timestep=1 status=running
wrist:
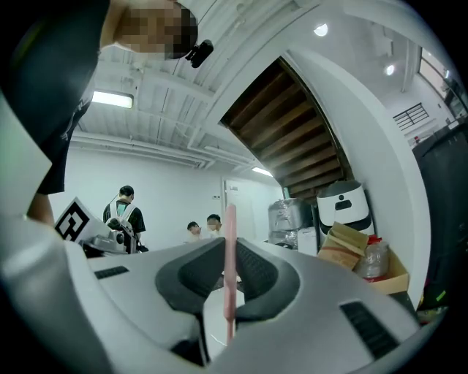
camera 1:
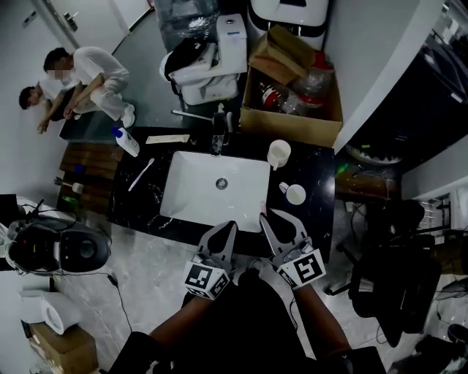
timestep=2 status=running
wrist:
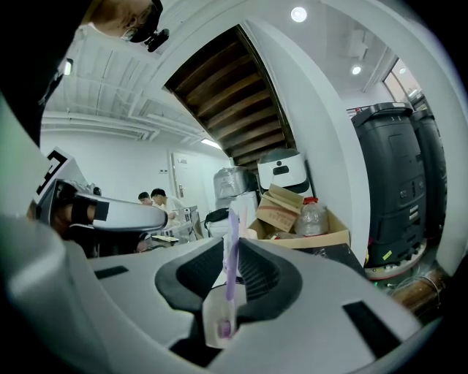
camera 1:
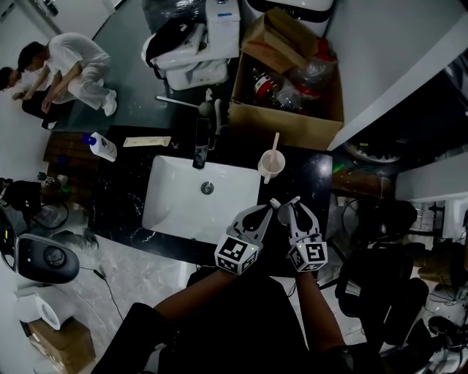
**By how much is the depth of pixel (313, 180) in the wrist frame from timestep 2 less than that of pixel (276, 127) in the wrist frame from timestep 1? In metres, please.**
0.41

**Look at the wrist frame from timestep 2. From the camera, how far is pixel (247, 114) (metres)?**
1.68

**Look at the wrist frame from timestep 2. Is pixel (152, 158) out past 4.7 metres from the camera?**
no

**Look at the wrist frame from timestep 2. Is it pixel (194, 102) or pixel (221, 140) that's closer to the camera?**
pixel (194, 102)

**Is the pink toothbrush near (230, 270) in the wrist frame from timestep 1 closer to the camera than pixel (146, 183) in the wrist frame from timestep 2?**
yes

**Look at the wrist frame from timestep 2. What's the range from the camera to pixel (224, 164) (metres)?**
4.70

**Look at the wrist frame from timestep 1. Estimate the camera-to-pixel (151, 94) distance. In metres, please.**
1.15

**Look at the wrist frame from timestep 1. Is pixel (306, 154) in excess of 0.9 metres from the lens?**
yes

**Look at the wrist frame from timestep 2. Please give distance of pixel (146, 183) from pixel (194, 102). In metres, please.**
1.84

